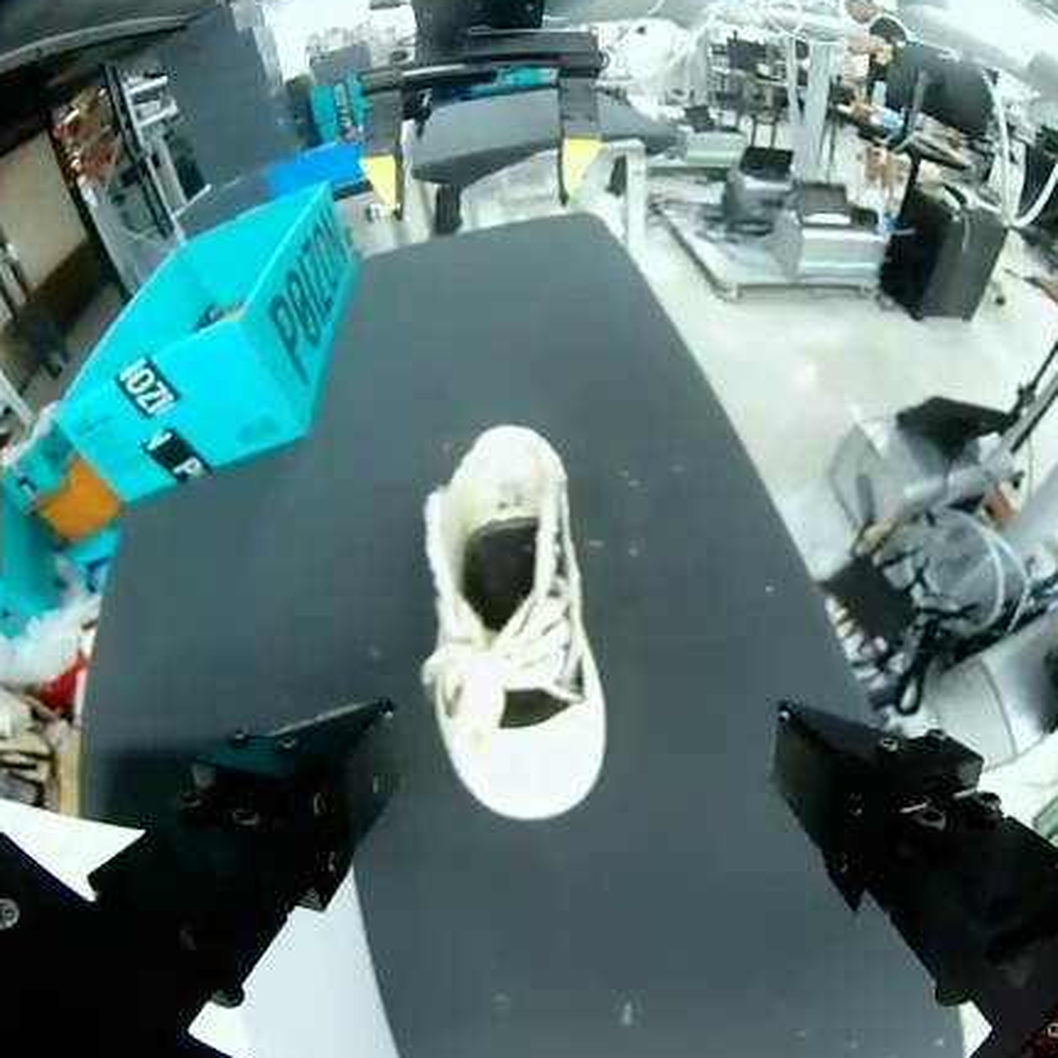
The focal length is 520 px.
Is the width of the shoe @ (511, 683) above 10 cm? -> No.
